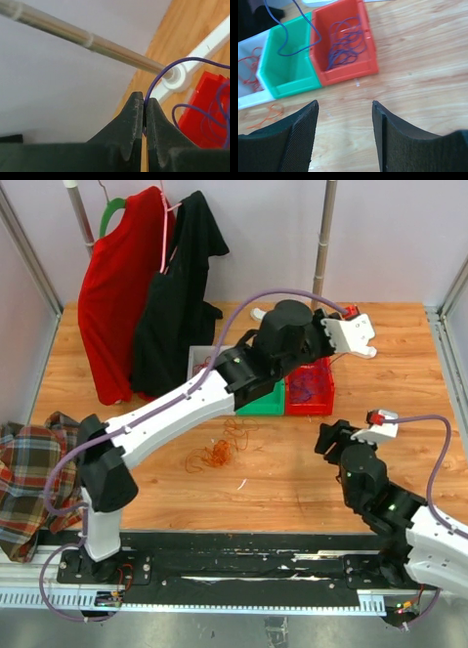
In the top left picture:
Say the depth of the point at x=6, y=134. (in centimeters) 54.5 cm
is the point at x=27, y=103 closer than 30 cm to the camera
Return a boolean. false
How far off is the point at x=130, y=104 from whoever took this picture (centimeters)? 12.6 cm
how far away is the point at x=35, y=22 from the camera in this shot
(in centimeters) 30.8 cm
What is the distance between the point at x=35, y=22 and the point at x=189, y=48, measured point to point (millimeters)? 350 mm
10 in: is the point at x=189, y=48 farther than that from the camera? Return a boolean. true
